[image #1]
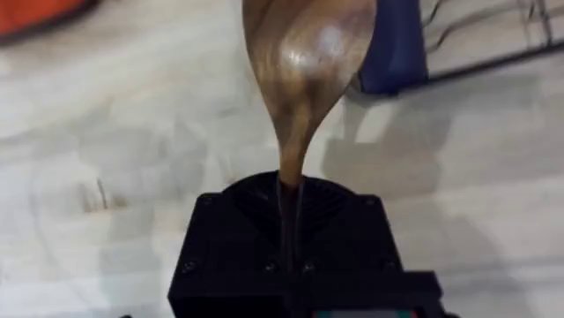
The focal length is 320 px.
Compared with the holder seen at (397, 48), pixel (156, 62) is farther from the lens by fifteen centimetres.
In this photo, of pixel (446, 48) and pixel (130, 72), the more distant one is pixel (130, 72).
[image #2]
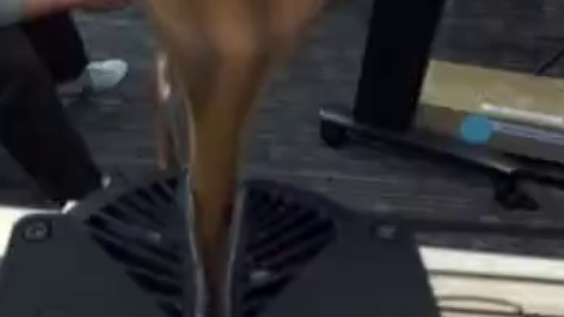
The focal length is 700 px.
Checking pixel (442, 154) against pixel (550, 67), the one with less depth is pixel (442, 154).
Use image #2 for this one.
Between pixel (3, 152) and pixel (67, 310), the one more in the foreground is pixel (67, 310).
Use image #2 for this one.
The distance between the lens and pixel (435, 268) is fifty-five centimetres.
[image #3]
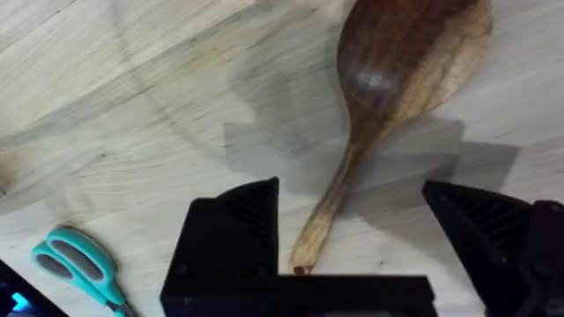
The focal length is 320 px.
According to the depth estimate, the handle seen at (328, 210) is twenty-three centimetres from the camera.
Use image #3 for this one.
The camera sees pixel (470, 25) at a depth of fifteen centimetres.
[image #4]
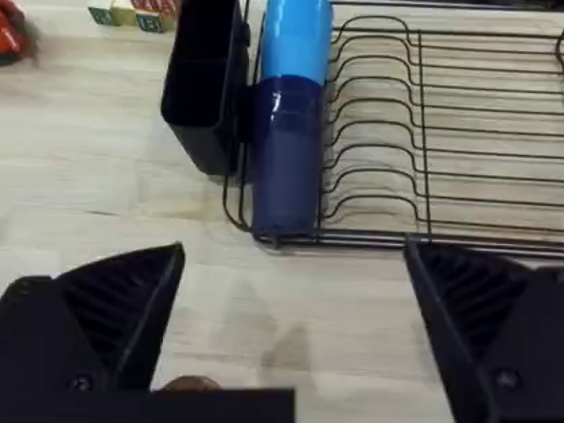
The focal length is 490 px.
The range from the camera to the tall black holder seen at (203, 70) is forty-six centimetres.
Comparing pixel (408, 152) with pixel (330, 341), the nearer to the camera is pixel (330, 341).
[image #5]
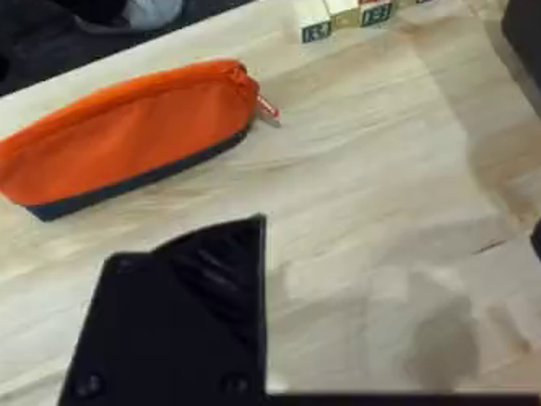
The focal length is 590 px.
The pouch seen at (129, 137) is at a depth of forty-nine centimetres.
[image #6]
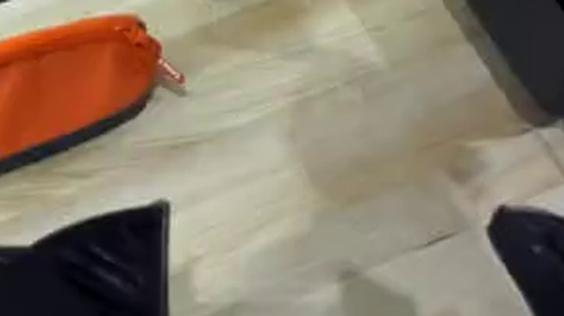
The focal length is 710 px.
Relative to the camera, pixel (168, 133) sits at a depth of fifty-four centimetres.
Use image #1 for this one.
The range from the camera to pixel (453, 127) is thirty-five centimetres.
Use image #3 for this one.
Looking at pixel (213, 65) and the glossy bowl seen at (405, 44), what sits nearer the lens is the glossy bowl seen at (405, 44).
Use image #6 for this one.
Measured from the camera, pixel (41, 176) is fifty-two centimetres away.
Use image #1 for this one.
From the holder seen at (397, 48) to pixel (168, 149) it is thirty-one centimetres.
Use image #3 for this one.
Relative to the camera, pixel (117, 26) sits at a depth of nineteen centimetres.
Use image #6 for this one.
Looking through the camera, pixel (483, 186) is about fifty-five centimetres away.
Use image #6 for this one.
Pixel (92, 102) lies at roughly fifty centimetres from the camera.
